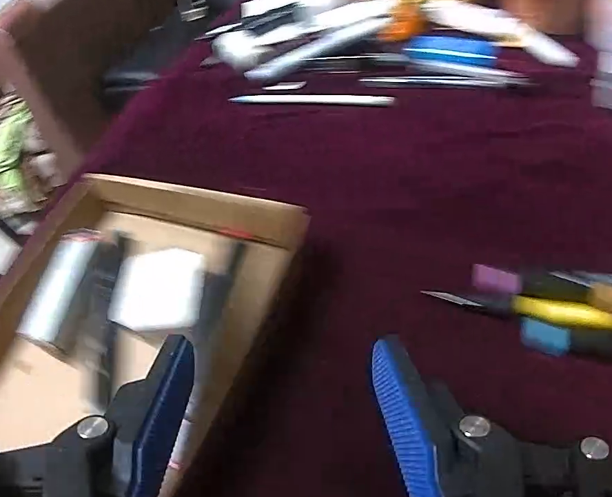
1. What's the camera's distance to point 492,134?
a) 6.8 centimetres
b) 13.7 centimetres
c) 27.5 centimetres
c) 27.5 centimetres
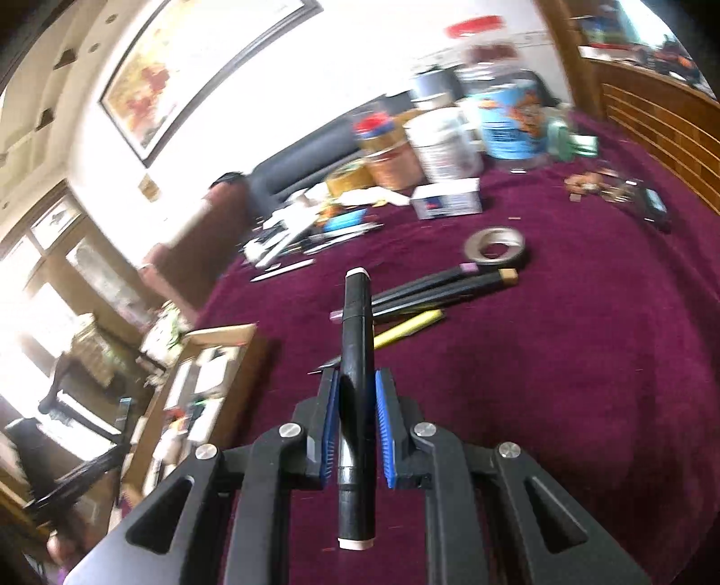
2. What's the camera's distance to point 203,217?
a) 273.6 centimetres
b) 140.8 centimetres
b) 140.8 centimetres
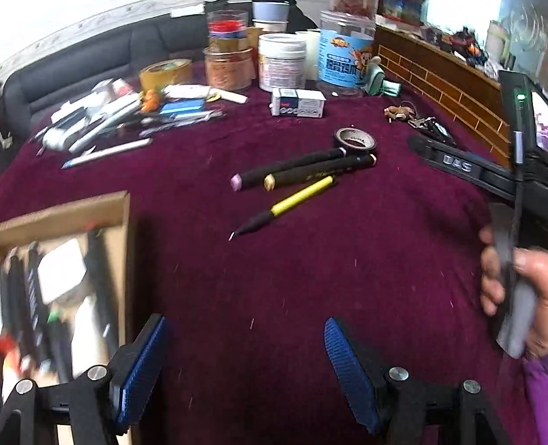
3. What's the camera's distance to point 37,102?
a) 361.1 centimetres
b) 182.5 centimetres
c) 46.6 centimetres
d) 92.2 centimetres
d) 92.2 centimetres
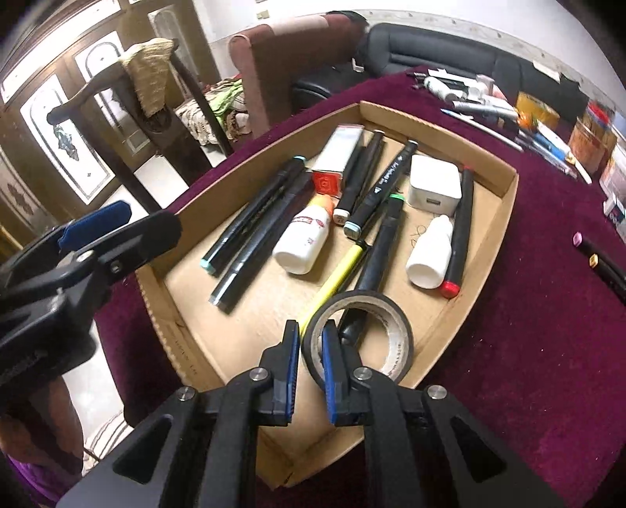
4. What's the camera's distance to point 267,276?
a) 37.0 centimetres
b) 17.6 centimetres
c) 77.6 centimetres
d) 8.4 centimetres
b) 17.6 centimetres
